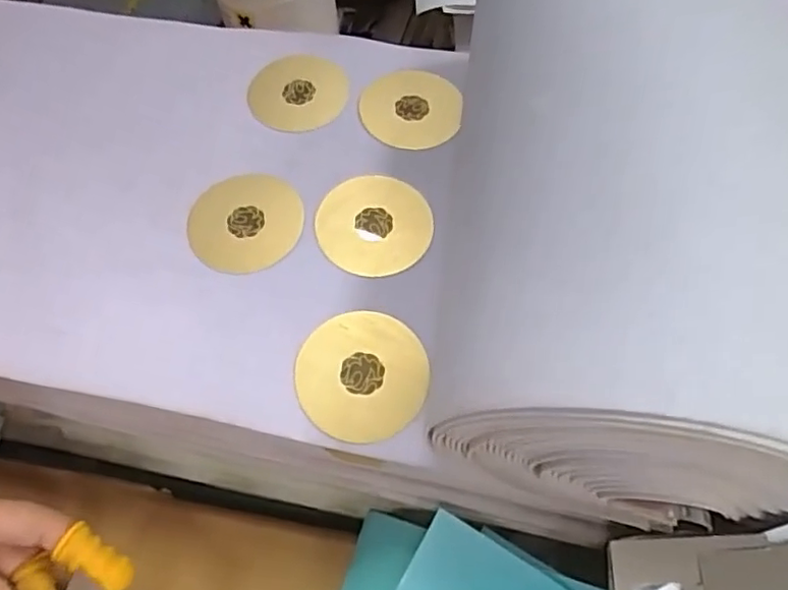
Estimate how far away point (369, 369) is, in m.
0.280
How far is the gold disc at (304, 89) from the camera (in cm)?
36.8
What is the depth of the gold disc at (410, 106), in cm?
36.1
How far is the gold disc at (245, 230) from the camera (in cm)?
32.5
